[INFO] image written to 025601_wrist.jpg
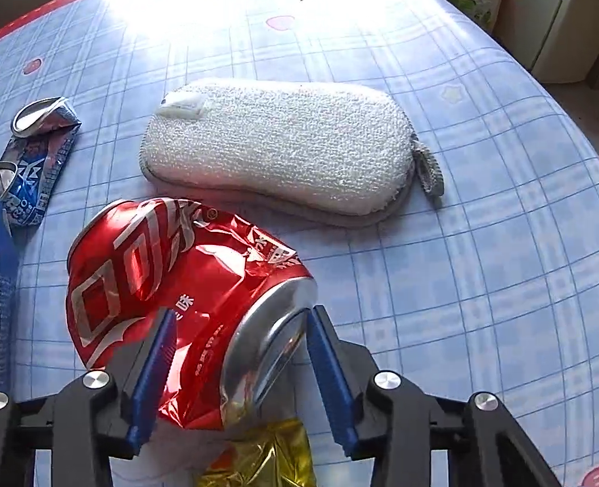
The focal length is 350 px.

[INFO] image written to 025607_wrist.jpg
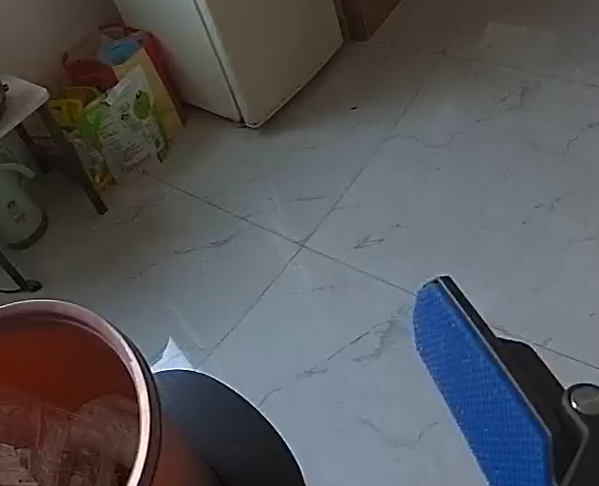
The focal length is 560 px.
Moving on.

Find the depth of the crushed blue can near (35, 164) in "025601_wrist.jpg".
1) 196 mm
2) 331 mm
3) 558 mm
1)
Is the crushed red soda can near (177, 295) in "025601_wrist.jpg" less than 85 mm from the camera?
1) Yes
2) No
2)
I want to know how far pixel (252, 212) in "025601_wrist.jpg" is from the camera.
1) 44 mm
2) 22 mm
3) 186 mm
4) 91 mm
3)
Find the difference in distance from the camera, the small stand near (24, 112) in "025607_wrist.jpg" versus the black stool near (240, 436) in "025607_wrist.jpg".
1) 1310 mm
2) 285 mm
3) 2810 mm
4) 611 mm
4)
